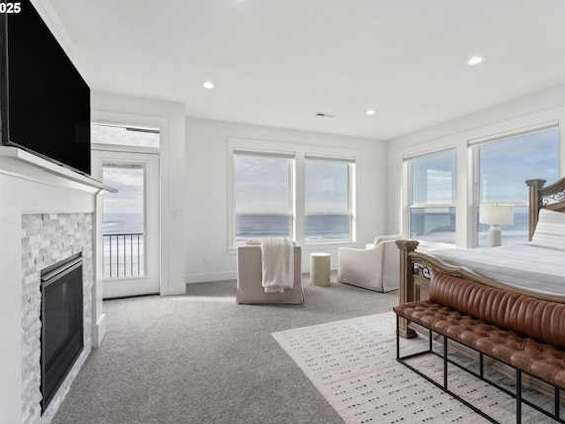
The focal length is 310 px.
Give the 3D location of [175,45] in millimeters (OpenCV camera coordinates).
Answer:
(-977, -1526, 2849)

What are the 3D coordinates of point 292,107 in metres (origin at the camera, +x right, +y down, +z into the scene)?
(0.15, -1.53, 4.51)

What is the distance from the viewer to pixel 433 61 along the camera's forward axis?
3034 millimetres

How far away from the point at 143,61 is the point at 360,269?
151 inches

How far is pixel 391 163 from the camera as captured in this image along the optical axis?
6.44 m

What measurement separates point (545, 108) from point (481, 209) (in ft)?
4.61

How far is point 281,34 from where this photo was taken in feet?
8.62

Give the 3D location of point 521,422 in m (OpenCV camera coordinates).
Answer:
(1.32, 1.16, 1.65)

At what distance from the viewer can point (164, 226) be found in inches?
171

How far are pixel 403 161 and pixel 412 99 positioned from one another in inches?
85.7

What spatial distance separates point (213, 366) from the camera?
2354mm

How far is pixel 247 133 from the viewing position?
214 inches

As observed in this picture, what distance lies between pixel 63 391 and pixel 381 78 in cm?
397

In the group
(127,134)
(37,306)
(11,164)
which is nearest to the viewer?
(11,164)

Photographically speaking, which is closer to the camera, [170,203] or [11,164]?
[11,164]

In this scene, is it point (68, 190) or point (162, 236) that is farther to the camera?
point (162, 236)

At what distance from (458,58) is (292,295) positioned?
3166 millimetres

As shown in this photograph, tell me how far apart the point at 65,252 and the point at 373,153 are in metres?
5.73

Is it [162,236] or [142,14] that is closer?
[142,14]

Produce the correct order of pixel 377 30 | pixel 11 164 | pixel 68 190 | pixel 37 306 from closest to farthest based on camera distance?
pixel 11 164, pixel 37 306, pixel 68 190, pixel 377 30

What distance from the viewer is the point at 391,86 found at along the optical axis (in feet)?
12.2

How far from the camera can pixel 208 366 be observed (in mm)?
2357

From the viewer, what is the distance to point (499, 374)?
6.99 feet
